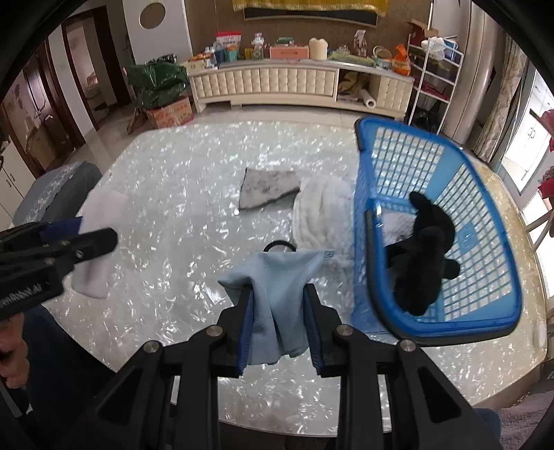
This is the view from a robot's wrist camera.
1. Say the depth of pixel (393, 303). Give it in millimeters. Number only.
102
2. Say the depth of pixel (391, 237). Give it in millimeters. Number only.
229
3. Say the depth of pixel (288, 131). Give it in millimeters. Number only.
439
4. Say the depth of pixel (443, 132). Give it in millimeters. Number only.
1209
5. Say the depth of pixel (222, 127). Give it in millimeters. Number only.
469
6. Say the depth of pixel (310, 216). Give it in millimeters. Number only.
281
